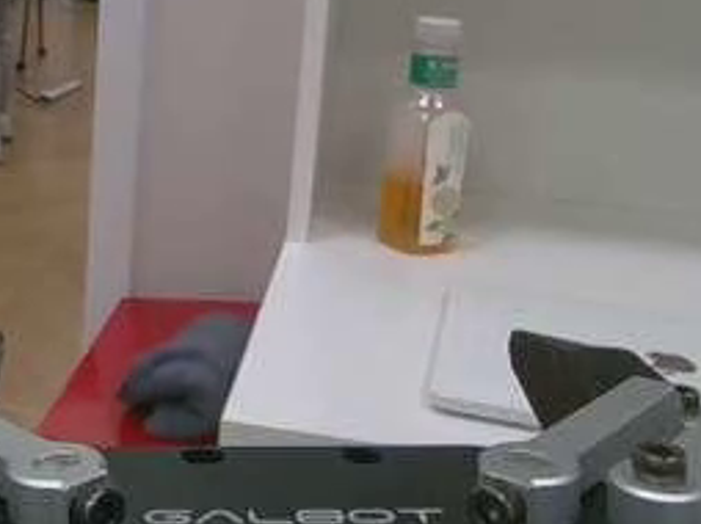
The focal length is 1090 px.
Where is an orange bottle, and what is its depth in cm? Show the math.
Position in the image: (429, 136)
Edges: (412, 253), (446, 18)
Apparent span = √((446 - 412)² + (253 - 18)²) = 237 px
Physical span ≈ 20.3 cm
Distance from the camera = focal length × physical span / apparent span = 1090 × 20.3 / 237 = 93.4 cm
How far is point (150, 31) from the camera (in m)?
1.20
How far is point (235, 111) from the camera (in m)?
1.20
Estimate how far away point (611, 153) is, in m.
1.12
